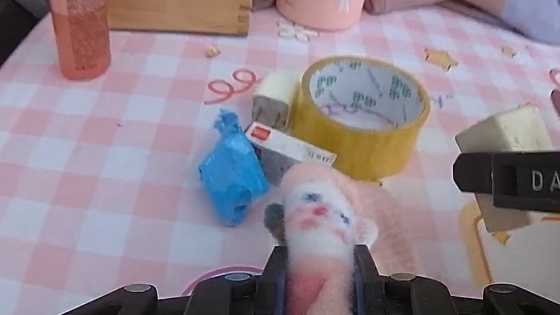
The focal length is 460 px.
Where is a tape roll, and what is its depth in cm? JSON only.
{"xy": [359, 108], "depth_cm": 35.3}
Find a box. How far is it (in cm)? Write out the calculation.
Pixel: (277, 150)
Opposite edges: (274, 184), (294, 138)
Span in the image = sqrt((294 - 274)**2 + (184 - 138)**2) = 50 px
True span ~ 3.1 cm
Distance from the camera = focal length * true span / span in the image = 460 * 3.1 / 50 = 28.5 cm
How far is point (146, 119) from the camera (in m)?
0.299
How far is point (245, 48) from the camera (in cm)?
38.3
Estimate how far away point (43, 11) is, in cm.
37.1
